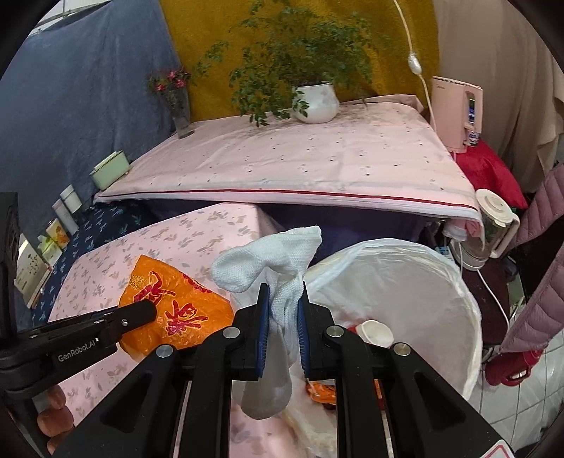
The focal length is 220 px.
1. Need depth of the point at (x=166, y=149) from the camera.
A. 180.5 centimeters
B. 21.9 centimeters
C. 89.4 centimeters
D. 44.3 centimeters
C
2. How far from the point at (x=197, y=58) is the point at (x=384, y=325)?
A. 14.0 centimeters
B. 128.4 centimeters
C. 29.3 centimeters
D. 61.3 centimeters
B
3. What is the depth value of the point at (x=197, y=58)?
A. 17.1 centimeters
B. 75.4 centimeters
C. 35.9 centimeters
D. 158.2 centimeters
B
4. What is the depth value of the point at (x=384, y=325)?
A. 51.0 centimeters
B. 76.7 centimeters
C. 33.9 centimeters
C
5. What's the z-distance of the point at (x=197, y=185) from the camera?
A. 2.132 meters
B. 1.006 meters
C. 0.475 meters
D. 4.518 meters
C
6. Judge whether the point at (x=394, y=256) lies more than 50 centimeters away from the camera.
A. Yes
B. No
B
